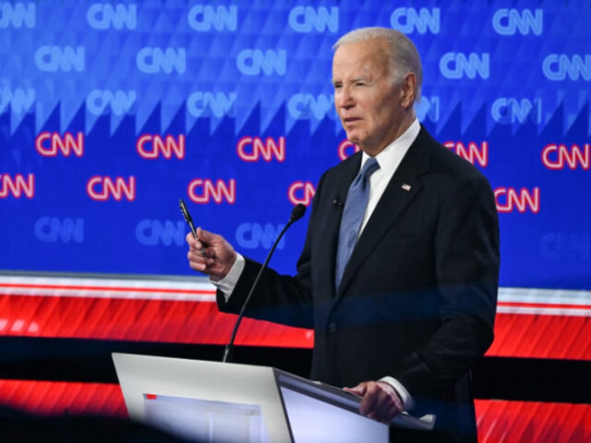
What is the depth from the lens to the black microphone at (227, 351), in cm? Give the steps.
Edge pixels: (301, 204), (221, 358)
Actual span across the line of sight ≈ 33.5 cm
Span in pixels = √((301 − 221)² + (358 − 204)²) = 174 px
Focal length ≈ 4750 px
Depth = focal length × actual span / span in pixels = 4750 × 33.5 / 174 = 914.5 cm
